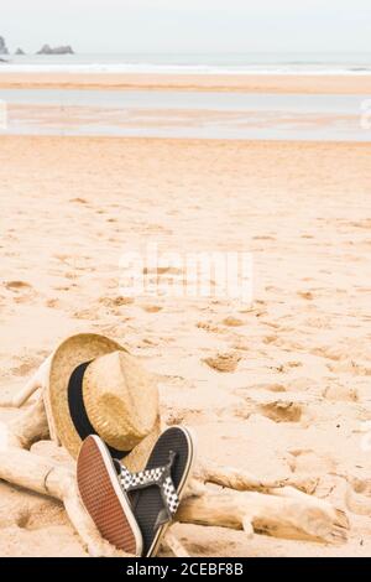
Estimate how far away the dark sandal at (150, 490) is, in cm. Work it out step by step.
Opposite edges: (183, 428), (141, 556)
Actual span ~ 40.8 cm
Span in the image = sqrt((183 - 141)**2 + (556 - 428)**2) = 135 px
Focal length ~ 850 px
Depth = focal length * actual span / span in the image = 850 * 40.8 / 135 = 256.9 cm
